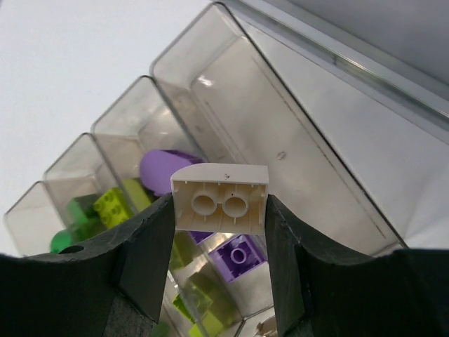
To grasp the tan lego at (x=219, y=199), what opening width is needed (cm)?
Roughly 4.6 centimetres.
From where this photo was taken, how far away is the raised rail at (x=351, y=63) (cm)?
The camera is 23.0 centimetres from the raised rail at (x=351, y=63).
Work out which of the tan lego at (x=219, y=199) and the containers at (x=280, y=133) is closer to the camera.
Going with the tan lego.
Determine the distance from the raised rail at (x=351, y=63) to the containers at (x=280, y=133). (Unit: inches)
3.2 inches
